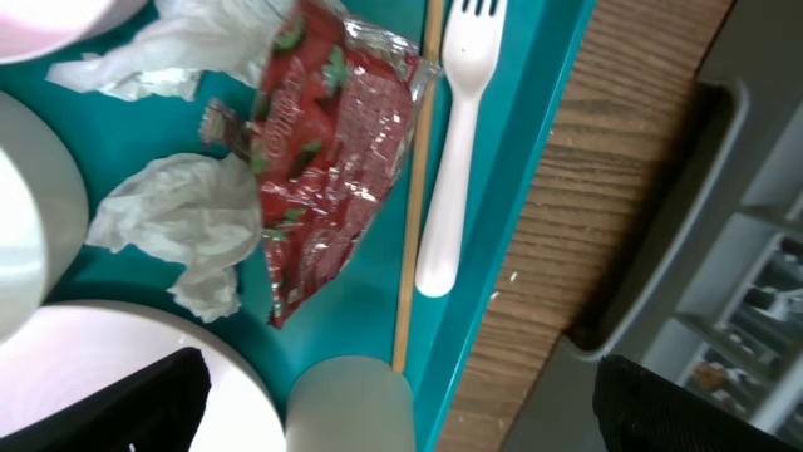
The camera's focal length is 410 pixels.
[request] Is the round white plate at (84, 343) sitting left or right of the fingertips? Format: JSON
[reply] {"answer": "left"}
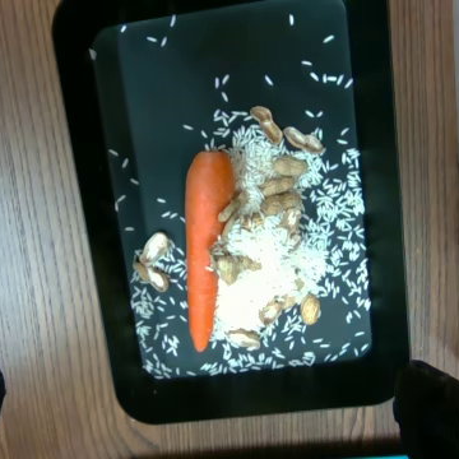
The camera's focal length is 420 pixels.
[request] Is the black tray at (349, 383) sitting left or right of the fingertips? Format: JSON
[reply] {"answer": "right"}
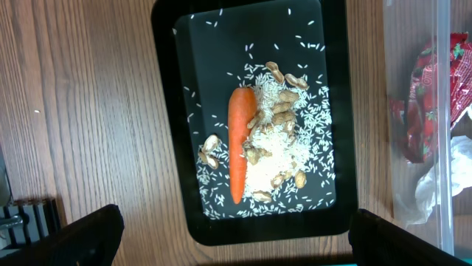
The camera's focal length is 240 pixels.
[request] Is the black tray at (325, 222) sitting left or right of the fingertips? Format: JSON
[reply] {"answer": "right"}
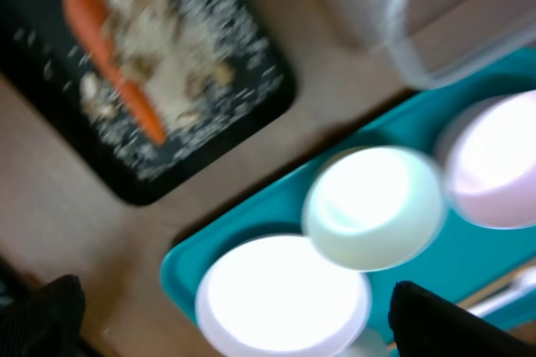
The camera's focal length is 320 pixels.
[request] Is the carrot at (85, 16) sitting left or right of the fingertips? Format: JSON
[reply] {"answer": "left"}
